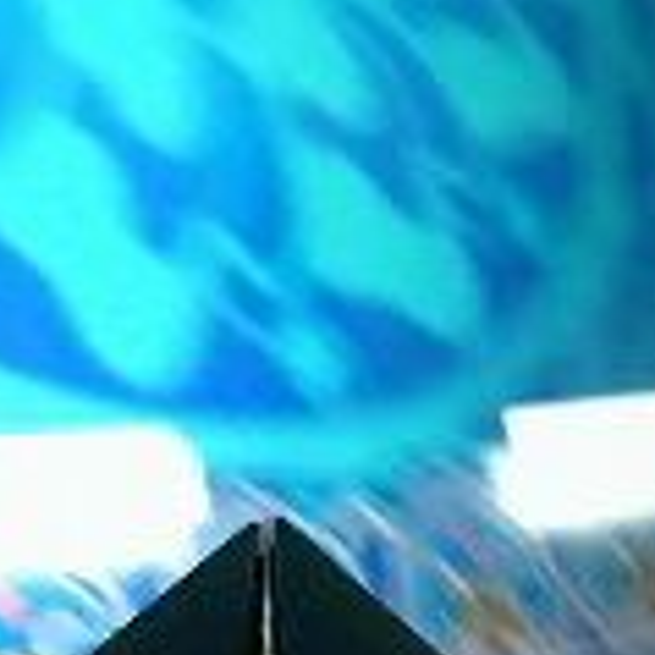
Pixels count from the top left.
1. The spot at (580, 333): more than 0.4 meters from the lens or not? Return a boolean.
true
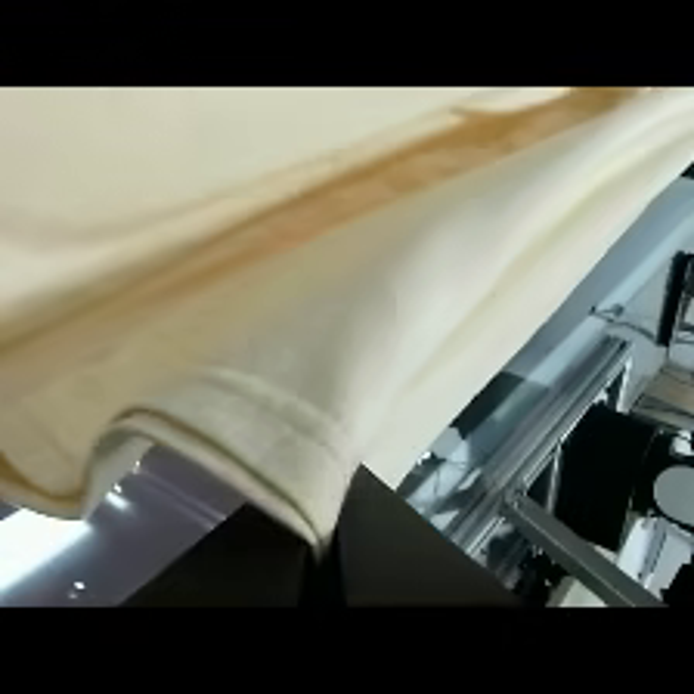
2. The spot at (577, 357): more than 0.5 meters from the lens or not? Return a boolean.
true
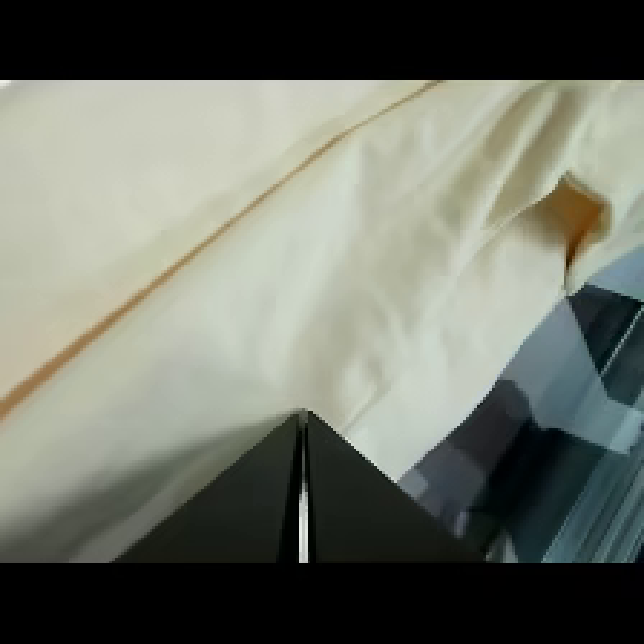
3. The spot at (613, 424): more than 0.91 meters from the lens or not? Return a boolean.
false
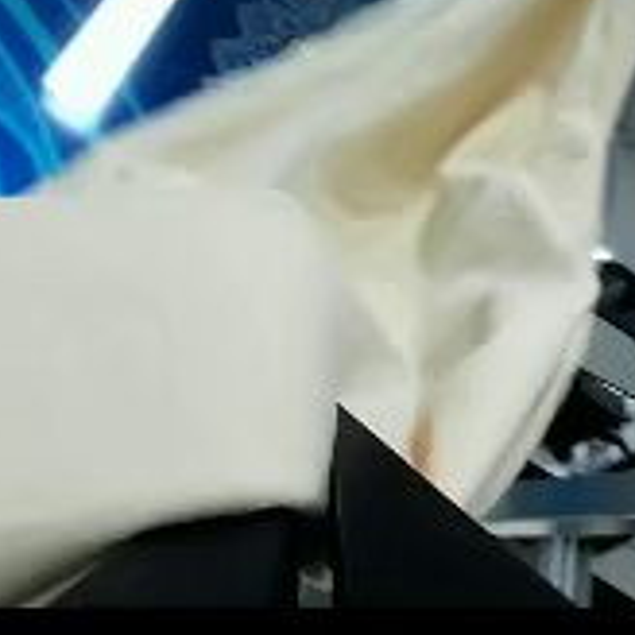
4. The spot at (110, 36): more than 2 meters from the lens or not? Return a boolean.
false
